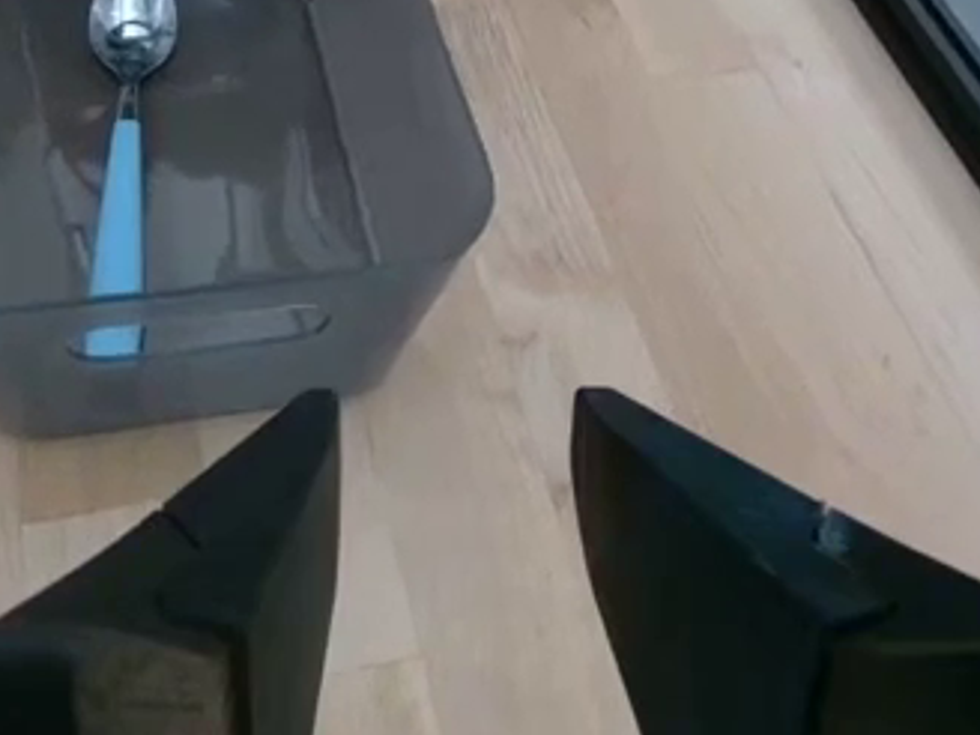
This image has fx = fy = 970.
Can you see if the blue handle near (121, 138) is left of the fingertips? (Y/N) Y
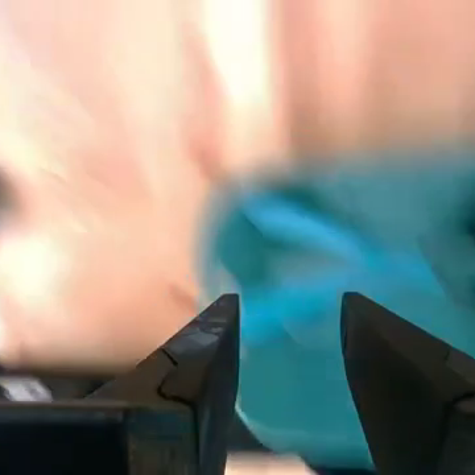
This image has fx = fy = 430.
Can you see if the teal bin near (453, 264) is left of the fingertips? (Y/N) N
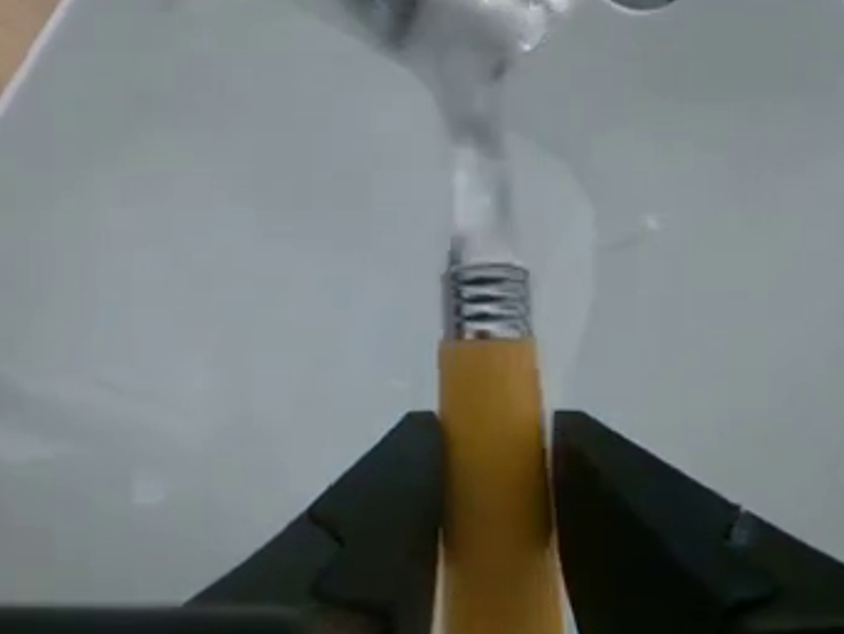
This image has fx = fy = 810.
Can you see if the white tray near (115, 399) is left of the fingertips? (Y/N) Y
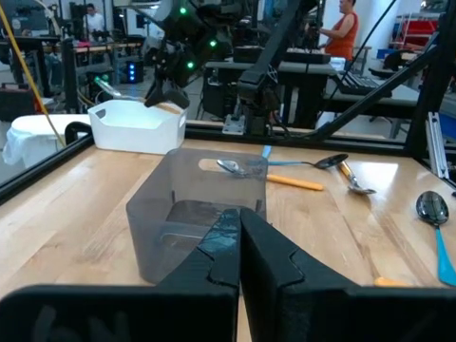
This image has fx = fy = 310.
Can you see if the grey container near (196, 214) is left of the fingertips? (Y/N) Y
